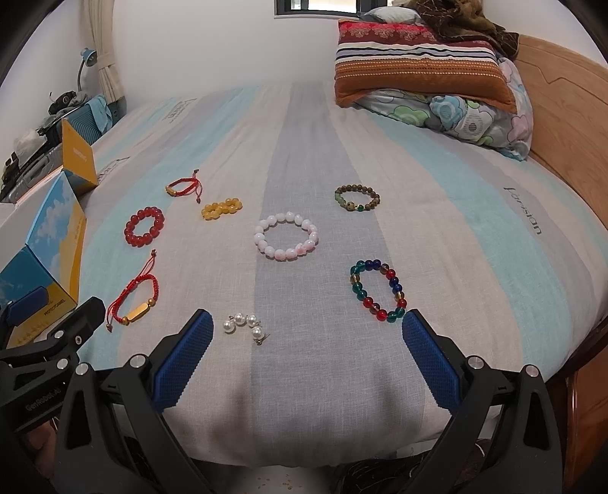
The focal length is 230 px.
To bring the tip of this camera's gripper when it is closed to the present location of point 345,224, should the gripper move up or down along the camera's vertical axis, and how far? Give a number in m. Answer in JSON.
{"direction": "up", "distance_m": 0.066}

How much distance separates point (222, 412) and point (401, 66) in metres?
0.910

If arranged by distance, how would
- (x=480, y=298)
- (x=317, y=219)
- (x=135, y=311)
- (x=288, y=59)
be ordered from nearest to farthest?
(x=135, y=311) → (x=480, y=298) → (x=317, y=219) → (x=288, y=59)

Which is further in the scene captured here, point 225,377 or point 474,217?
point 474,217

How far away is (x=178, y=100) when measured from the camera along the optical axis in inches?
35.07

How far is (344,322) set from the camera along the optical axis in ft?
0.657

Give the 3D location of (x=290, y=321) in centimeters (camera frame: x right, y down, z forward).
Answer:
(-1.8, 6.6, 20.0)

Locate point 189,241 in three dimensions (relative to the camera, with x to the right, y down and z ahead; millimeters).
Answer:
(-150, -8, 264)

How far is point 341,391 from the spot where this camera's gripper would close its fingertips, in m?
0.084

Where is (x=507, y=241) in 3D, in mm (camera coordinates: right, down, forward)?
(305, -9, 268)

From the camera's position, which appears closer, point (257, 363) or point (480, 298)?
point (257, 363)

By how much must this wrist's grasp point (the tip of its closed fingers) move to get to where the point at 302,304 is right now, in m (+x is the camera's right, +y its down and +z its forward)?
(-0.008, 0.016, 0.083)

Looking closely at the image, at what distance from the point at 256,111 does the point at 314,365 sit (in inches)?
31.91

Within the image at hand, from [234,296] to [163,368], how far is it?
15.6 cm

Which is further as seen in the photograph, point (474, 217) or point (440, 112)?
point (440, 112)

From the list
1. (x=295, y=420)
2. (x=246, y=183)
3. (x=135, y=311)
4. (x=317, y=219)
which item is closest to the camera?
(x=295, y=420)

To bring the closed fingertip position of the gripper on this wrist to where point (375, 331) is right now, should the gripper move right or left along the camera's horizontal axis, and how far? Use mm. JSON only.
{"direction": "right", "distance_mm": 56}

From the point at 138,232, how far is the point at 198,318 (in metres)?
0.273

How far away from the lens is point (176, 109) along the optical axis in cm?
82.1

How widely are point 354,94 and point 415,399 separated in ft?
2.955

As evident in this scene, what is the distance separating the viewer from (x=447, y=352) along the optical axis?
0.072 meters

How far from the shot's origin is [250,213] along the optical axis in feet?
0.981

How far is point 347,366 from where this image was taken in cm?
17.2

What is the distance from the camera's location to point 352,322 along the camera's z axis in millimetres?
200

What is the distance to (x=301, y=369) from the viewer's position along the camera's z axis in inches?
6.70

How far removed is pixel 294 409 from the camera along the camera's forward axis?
14.7cm

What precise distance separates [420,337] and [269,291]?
0.158 m
